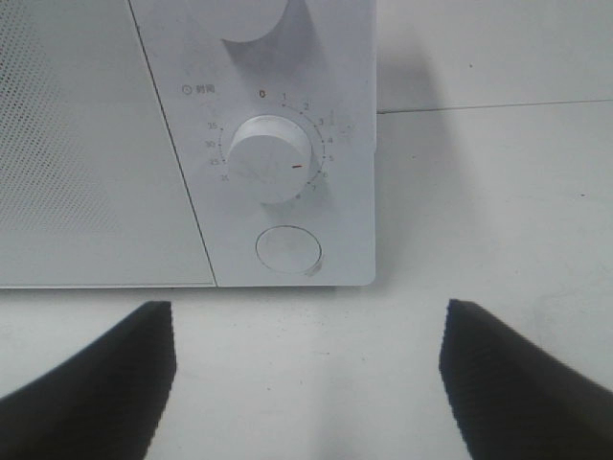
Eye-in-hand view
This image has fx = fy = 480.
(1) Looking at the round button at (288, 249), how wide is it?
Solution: roughly 1.4 inches
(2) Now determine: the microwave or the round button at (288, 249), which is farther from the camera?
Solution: the round button
